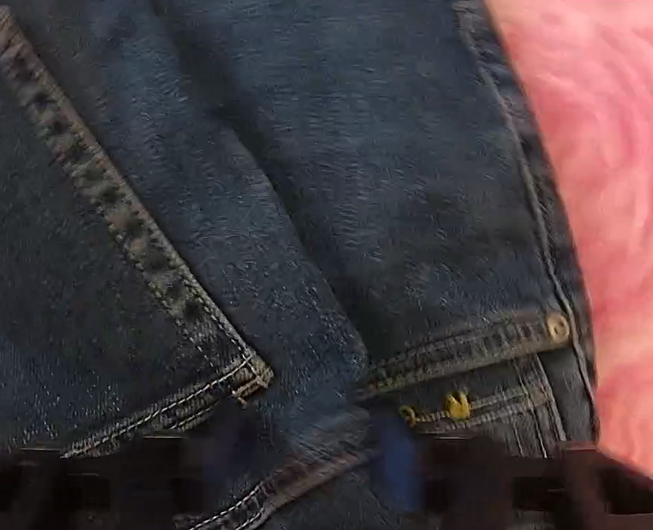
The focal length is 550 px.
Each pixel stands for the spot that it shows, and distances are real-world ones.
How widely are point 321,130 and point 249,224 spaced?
40mm

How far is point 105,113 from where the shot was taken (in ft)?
0.58

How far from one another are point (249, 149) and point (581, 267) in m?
0.13

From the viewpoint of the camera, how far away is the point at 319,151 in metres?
0.18

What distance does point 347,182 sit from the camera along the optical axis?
183 mm

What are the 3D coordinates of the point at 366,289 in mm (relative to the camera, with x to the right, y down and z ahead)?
(13, 8, 182)

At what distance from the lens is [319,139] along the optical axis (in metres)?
0.18

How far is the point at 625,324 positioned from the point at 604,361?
0.057 ft

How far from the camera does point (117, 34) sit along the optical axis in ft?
0.59

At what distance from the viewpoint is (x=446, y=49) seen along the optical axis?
0.622ft

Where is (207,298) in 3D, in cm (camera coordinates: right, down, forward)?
(-3.8, 1.0, 17.3)

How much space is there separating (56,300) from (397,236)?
11.4 centimetres

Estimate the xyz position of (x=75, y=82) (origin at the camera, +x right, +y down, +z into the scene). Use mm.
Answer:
(-89, -65, 175)

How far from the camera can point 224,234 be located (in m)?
0.18

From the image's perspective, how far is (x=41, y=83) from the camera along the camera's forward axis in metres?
0.17

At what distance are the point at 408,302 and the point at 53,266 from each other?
0.381 feet

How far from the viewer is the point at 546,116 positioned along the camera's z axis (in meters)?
0.20

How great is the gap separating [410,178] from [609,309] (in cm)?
9.4
